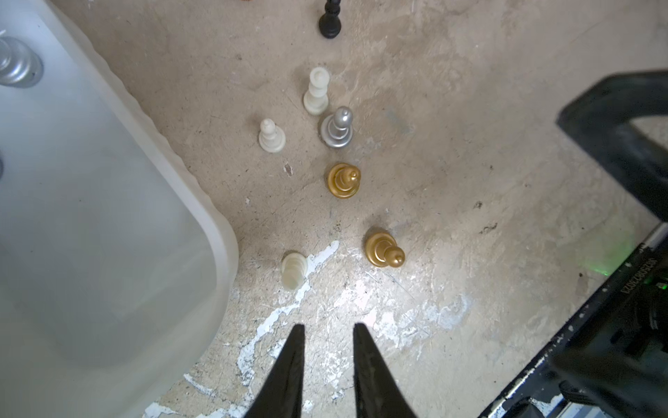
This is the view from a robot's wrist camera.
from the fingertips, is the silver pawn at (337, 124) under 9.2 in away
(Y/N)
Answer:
Y
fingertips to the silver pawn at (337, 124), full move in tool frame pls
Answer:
right by 0.2 in, up by 2.5 in and forward by 3.8 in
